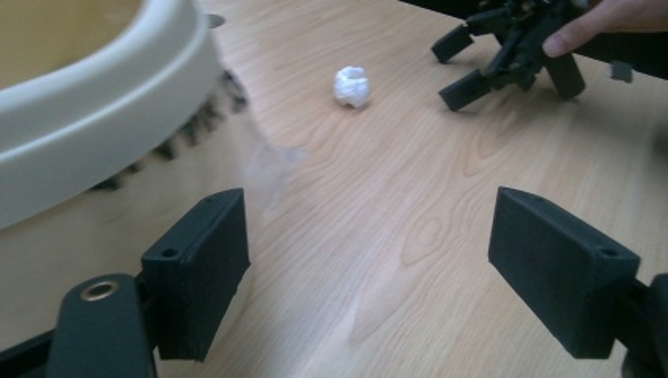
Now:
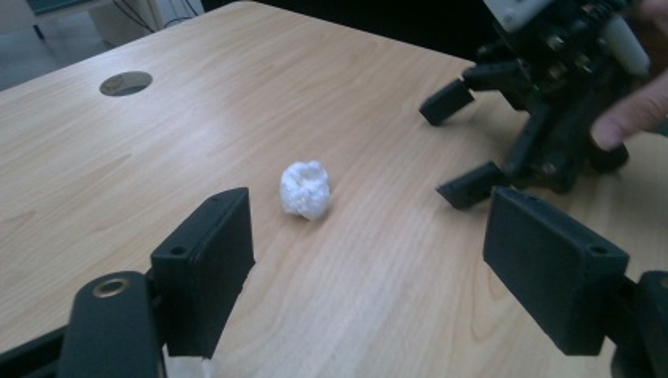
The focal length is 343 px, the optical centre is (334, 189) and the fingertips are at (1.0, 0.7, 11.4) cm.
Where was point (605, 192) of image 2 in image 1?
[565, 111]
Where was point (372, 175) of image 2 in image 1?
[399, 88]
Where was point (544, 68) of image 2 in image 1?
[519, 4]
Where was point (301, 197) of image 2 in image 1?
[351, 87]
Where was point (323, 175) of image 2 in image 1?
[366, 78]
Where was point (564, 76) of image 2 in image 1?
[533, 8]
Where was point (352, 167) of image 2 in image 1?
[384, 82]
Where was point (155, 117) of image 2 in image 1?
[231, 43]
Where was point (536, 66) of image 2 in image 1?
[514, 3]
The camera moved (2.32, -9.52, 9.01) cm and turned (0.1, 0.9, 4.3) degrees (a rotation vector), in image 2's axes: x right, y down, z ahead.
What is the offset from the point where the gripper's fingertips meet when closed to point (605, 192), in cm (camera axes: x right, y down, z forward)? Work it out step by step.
Same point in image 1: (565, 111)
Lens distortion: small
With the camera's turn undone = (565, 111) rotated by (-0.1, -0.9, -4.3) degrees = (551, 96)
Disparity in y = 96 - 192 = -96 px
Pixels from centre = 96 - 189 = -93 px
Depth = (focal length · move down - pixels from centre · move ahead) / disparity = (343 · (-9.52) - (-93) · 9.01) / (-96) = (-3265.36 - (-837.93)) / (-96) = -2427.43 / (-96) = 25.3 cm
Right of the camera ≈ 20.2 cm
Down from the camera ≈ 0.3 cm
From the fingertips = (right, down, depth) - fingertips = (20.2, 0.3, 25.3) - (1.0, 0.7, 11.4) = (19.2, -0.4, 13.9) cm
If I closed now, would that point be between the fingertips? no
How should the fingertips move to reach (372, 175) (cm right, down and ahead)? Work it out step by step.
Same point in image 1: (399, 88)
Lens distortion: small
With the camera's turn undone = (399, 88) rotated by (-0.1, -0.9, -4.3) degrees = (386, 85)
Disparity in y = 85 - 175 = -90 px
Pixels from centre = 85 - 189 = -104 px
Depth = (focal length · move down - pixels from centre · move ahead) / disparity = (343 · (-9.52) - (-104) · 9.01) / (-90) = (-3265.36 - (-937.04)) / (-90) = -2328.32 / (-90) = 25.9 cm
Right of the camera = (x - centre x) · depth / focal length = (372 - 334) · 25.9 / 343 = 2.9 cm
Down from the camera = (y - centre y) · depth / focal length = (175 - 189) · 25.9 / 343 = -1.1 cm
From the fingertips = (right, down, depth) - fingertips = (2.9, -1.1, 25.9) - (1.0, 0.7, 11.4) = (1.9, -1.8, 14.5) cm
If I closed now, would that point be between the fingertips? no
